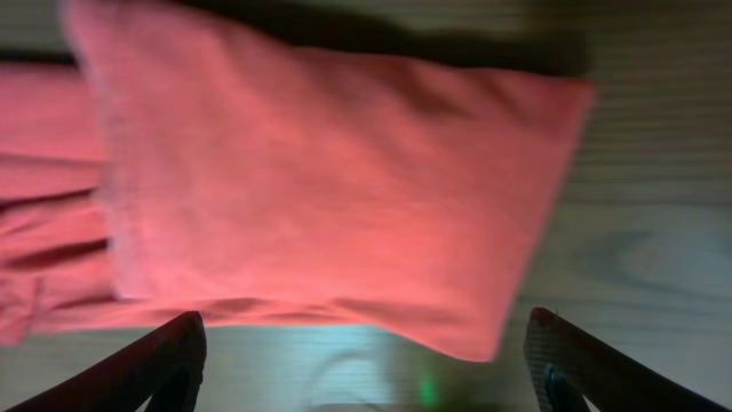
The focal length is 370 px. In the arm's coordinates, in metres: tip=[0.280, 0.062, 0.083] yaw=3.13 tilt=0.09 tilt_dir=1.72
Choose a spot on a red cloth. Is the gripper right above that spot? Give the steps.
Red cloth: at (328, 187)
Where the gripper would land: (361, 210)
Error right in the picture ~ -0.013 m
Error up in the picture ~ 0.011 m
Picture right, in the arm's axes = (cos(yaw), sin(yaw)) = (cos(3.13), sin(3.13)) = (-1.000, 0.012)
Picture up, in the arm's axes = (-sin(yaw), cos(yaw)) = (-0.012, -1.000)
Move = error right * picture right + error up * picture up = -0.013 * (-1.000, 0.012) + 0.011 * (-0.012, -1.000) = (0.013, -0.011) m
Goal = tip + move = (0.280, 0.062) + (0.013, -0.011) = (0.293, 0.051) m
Length of the move = sqrt(0.013**2 + (-0.011)**2) = 0.017 m
Lined up (within 0.02 m)? 0.017 < 0.02, so yes
